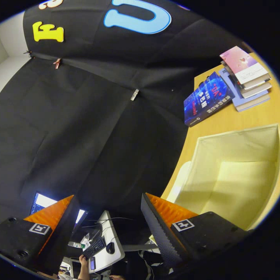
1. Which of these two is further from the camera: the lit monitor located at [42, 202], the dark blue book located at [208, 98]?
the lit monitor
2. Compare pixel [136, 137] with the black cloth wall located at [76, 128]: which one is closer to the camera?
the black cloth wall located at [76, 128]
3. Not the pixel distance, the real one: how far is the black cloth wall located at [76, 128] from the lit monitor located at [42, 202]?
approximately 61.3 cm
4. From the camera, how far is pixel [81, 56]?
approximately 76.5 cm
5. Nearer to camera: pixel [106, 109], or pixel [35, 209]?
pixel [35, 209]
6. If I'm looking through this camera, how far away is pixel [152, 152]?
approximately 94.6 cm
